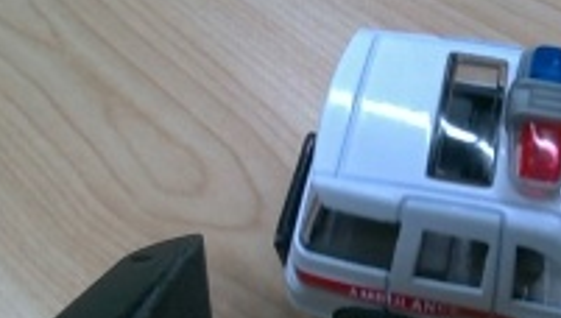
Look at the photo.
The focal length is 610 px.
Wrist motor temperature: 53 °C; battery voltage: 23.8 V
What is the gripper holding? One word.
Nothing
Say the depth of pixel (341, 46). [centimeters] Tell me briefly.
Roughly 13.9 cm.
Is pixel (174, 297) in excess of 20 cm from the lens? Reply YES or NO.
NO
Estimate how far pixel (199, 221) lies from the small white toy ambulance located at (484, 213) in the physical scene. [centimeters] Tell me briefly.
~5.9 cm
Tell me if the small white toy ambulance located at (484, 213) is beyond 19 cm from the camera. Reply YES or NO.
NO
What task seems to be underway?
The gripper seems to be approaching a toy vehicle, perhaps to pick it up.
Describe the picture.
A white toy ambulance with a red stripe and red and blue roof lights sits on a light wood-grain surface, with a dark gripper finger at the lower left.
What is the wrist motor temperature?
53 °C
